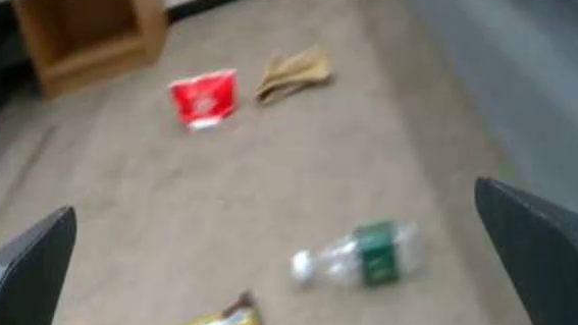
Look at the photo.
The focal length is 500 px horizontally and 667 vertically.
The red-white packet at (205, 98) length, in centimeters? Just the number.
14.8
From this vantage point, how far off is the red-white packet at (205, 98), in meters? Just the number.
1.234
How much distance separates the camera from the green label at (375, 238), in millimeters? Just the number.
695
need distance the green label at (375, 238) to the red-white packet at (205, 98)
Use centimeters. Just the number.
63.1
